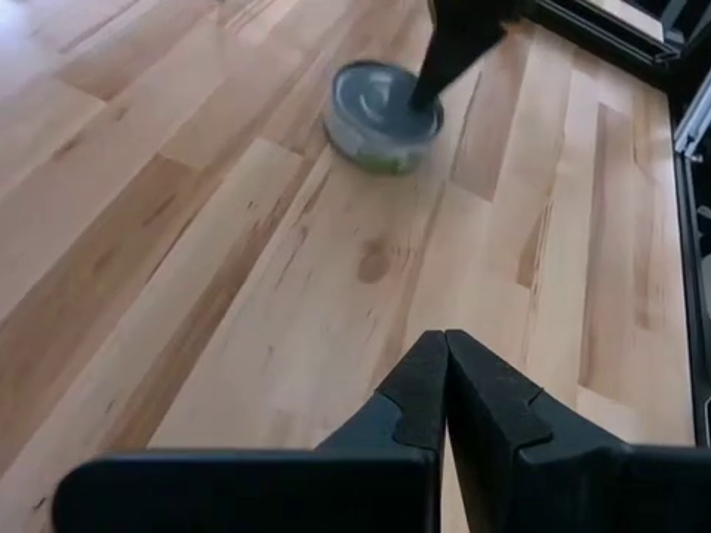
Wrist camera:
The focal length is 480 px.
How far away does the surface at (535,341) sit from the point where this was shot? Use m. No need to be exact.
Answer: 0.31
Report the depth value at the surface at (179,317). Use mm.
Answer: 263
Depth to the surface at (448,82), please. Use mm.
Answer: 349
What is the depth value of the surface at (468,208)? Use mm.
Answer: 359
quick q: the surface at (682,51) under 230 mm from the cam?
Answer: No
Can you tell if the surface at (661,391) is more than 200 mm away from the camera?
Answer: Yes
